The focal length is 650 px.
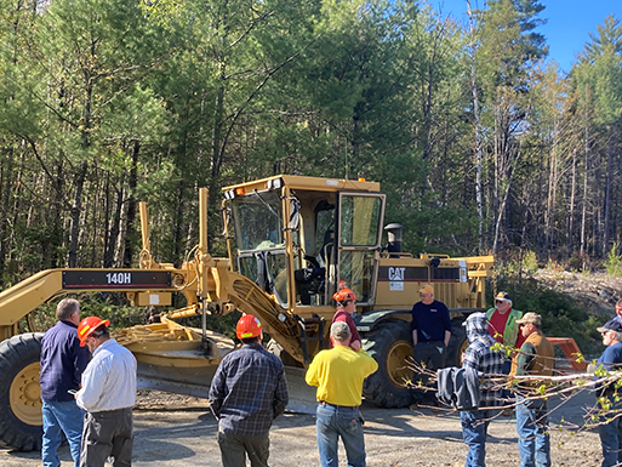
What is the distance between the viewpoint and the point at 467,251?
21587 millimetres

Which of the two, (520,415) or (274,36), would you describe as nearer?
(520,415)

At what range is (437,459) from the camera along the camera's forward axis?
665 cm

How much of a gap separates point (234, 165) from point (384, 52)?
4952 mm

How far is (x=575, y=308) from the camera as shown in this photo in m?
19.5

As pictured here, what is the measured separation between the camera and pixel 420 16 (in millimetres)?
21568

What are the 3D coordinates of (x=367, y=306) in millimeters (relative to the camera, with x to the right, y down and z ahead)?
(872, 1116, 10028)

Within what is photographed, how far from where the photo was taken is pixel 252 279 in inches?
386

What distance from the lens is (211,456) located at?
6515mm

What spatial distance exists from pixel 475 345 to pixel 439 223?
1224 centimetres

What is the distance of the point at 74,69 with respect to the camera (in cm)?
1274

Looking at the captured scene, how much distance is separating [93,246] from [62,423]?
11.6m

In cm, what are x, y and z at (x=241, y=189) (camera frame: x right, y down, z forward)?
(-101, -64, 959)

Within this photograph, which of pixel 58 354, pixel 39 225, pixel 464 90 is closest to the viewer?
pixel 58 354

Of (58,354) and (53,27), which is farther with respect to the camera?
(53,27)

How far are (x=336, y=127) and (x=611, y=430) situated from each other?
39.2ft

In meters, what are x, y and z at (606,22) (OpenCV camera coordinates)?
(19.04, -13.57, 42.77)

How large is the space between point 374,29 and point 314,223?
8.99 meters

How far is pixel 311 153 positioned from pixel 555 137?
21595mm

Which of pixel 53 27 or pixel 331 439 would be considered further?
pixel 53 27

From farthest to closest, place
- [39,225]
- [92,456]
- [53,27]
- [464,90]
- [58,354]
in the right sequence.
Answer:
[464,90] → [39,225] → [53,27] → [58,354] → [92,456]

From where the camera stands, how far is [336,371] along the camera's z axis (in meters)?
4.87

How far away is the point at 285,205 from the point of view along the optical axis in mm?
8817
